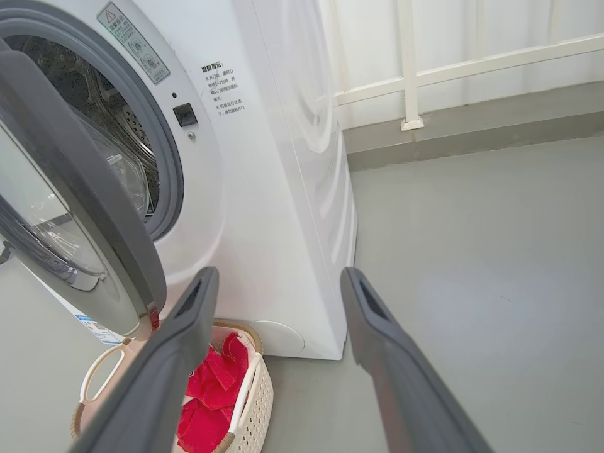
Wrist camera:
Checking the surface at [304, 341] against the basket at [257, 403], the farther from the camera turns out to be the surface at [304, 341].
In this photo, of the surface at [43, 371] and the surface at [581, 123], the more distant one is the surface at [581, 123].
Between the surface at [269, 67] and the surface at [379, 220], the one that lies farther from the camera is the surface at [379, 220].
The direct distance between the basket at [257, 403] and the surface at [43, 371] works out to 742 mm.
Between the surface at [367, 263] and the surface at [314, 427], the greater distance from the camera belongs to the surface at [367, 263].
